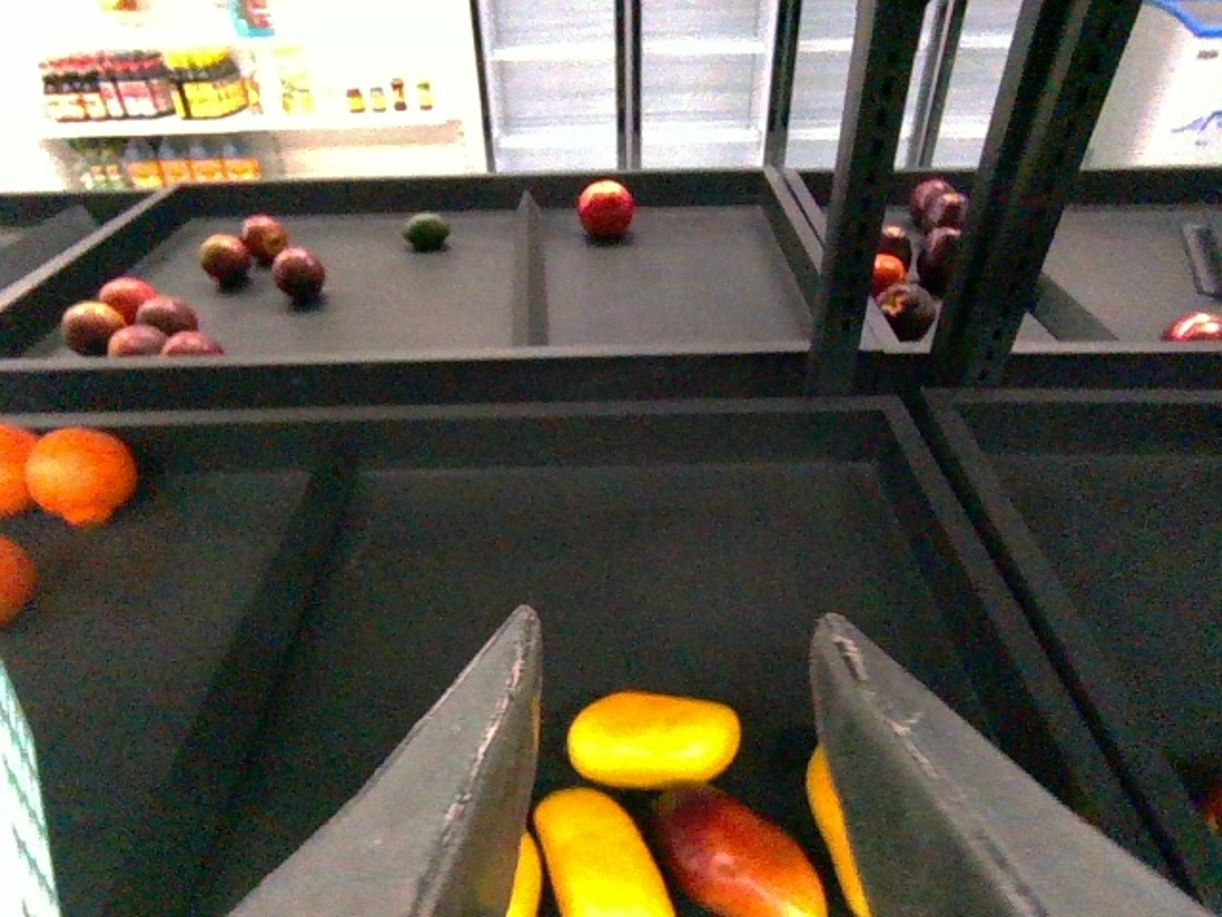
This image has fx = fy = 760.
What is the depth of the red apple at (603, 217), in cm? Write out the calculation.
Physical span ≈ 10.6 cm
Edge pixels: (598, 238), (612, 181)
Apparent span = √((612 − 598)² + (238 − 181)²) = 59 px
Distance from the camera = focal length × physical span ÷ apparent span = 760 × 10.6 ÷ 59 = 136.5 cm
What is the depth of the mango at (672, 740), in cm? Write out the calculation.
Physical span ≈ 12.2 cm
Edge pixels: (568, 740), (739, 740)
Apparent span = 739 − 568 = 171 px
Distance from the camera = focal length × physical span ÷ apparent span = 760 × 12.2 ÷ 171 = 54.2 cm
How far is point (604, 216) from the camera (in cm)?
139.1
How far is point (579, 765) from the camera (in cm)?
53.5
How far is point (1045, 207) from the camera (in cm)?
70.9
